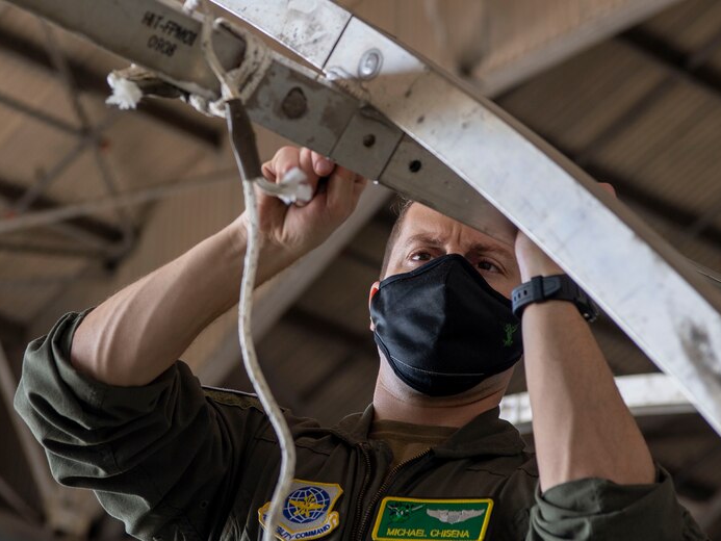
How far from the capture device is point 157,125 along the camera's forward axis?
13145 mm

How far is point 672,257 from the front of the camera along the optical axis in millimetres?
2249

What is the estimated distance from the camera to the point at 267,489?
11.0 ft

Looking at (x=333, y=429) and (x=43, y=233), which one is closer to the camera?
(x=333, y=429)

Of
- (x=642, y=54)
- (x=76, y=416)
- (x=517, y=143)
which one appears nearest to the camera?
(x=517, y=143)

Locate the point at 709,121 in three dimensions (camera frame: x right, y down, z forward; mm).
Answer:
(3177, -1361, 12801)

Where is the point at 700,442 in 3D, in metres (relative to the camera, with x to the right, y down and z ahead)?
(3.98, 2.01, 16.41)

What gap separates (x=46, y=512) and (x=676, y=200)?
7033 millimetres

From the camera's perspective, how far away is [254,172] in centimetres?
250

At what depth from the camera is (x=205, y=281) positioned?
123 inches

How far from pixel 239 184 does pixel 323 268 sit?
1234 millimetres

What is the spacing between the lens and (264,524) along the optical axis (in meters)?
3.18

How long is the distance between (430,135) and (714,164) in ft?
37.0

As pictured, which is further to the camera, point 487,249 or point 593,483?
point 487,249

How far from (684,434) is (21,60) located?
28.1 feet

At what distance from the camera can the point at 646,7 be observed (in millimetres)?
9418

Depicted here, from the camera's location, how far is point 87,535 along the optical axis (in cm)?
1425

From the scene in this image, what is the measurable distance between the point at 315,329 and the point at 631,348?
325cm

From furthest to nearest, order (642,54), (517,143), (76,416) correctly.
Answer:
1. (642,54)
2. (76,416)
3. (517,143)

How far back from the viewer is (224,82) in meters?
2.41

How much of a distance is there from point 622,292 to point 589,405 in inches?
18.7

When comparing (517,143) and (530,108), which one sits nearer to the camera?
(517,143)

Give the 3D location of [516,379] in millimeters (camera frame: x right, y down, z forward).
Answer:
(1598, 1113, 14396)
